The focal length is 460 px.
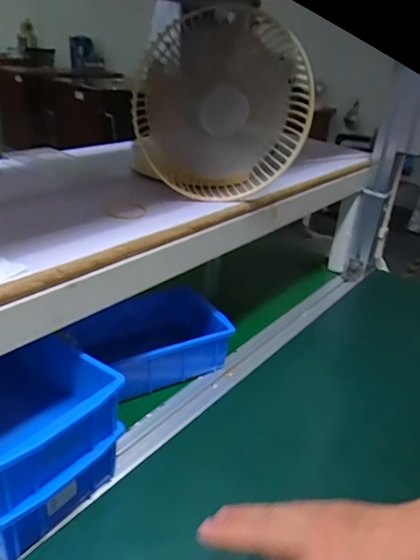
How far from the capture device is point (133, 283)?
2.255ft

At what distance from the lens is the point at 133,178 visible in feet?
1.832

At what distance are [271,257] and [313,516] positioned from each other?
684 mm

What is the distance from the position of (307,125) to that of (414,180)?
2.132 m

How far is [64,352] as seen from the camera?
448 millimetres

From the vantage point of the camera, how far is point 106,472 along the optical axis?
1.471ft

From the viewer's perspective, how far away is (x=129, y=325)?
0.663m

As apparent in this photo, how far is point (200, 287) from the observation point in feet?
3.489

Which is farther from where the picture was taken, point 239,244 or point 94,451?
point 239,244

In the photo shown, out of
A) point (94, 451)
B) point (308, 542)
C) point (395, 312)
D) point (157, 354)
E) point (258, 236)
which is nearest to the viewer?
point (308, 542)

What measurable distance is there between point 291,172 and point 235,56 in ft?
1.230

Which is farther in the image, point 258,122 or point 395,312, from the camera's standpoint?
point 395,312

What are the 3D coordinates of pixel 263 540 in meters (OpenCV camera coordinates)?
(0.037, 0.182, 0.325)

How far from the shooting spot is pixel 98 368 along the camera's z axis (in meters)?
0.421

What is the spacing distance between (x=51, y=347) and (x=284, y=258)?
613mm

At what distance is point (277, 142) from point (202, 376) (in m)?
0.312

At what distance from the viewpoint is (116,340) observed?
0.650 meters

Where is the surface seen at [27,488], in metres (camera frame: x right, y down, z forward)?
(-0.139, 0.159, 0.356)

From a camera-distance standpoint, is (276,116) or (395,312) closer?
(276,116)

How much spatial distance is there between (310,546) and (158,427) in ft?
0.873

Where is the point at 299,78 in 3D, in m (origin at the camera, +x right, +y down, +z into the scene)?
(0.099, -0.222, 0.506)

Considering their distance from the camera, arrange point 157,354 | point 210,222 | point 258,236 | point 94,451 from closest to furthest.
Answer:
point 94,451
point 210,222
point 157,354
point 258,236

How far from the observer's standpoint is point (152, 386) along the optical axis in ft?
1.880
